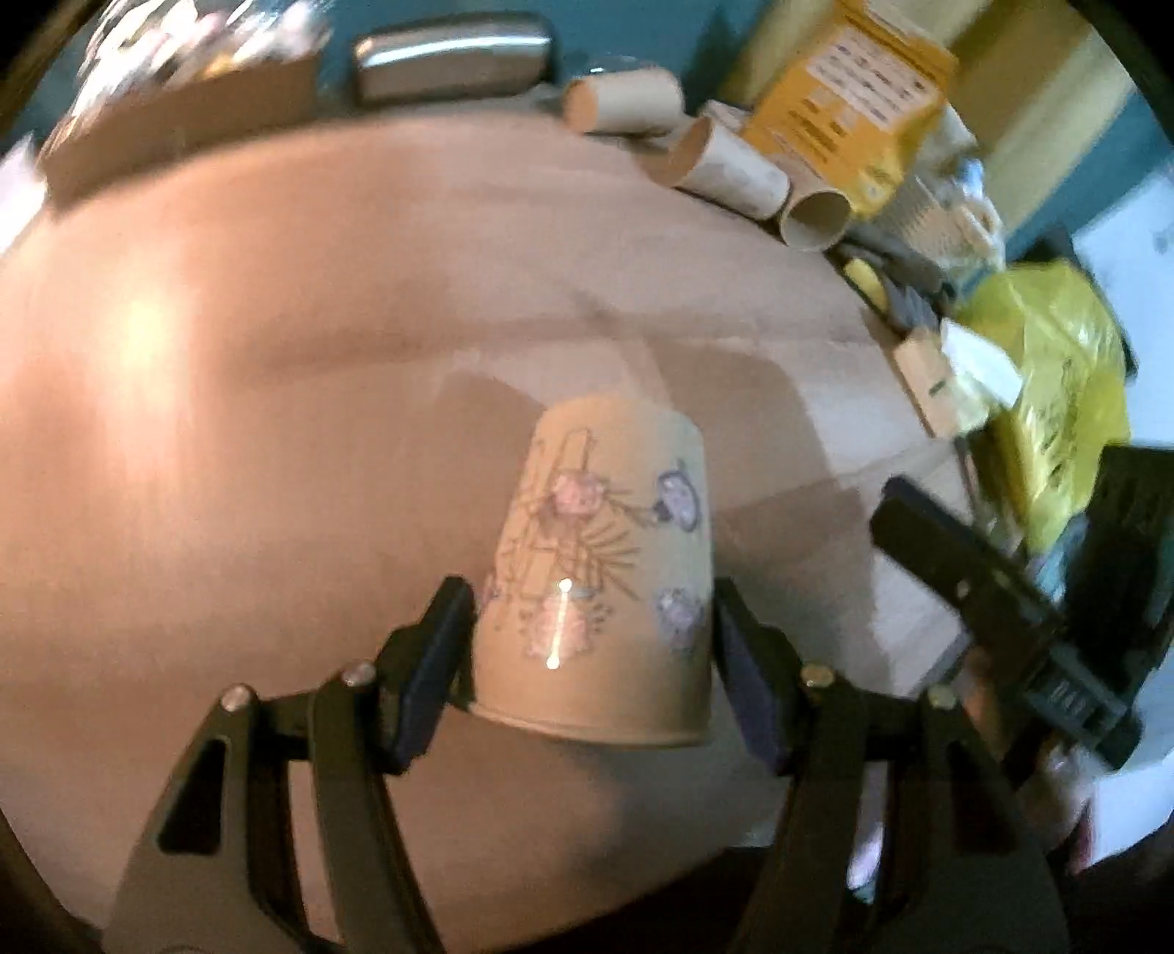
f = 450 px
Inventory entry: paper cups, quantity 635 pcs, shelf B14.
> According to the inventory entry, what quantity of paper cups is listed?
635 pcs
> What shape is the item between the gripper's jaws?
A tapered cylinder
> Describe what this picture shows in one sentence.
A dark gripper holds an upside-down, pale paper cup with printed floral designs above a brownish table, with assorted items such as other cups, a yellow-orange carton and a yellow plastic bag around the table's far and right edges.
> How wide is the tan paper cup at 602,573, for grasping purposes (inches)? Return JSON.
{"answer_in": 2.1}
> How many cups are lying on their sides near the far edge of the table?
There are three cups lying on their sides.
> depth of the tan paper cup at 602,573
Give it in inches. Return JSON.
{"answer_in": 3.6}
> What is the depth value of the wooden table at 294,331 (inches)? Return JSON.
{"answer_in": 6.3}
